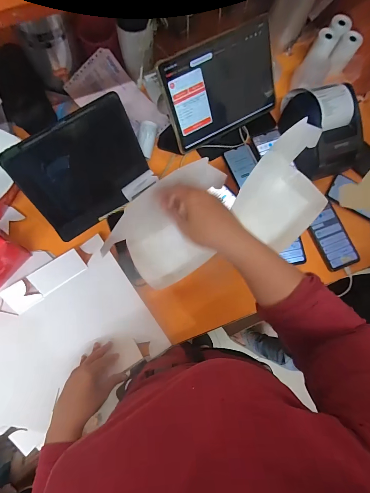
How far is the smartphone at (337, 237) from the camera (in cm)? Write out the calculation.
Edges: (325, 206), (355, 263)
Physical size across the line of sight ~ 14.7 cm
Size in pixels = sqrt((355 - 325)**2 + (263 - 206)**2) = 64 px
Focal length ~ 260 px
Depth = focal length * physical size / size in pixels = 260 * 14.7 / 64 = 59.7 cm
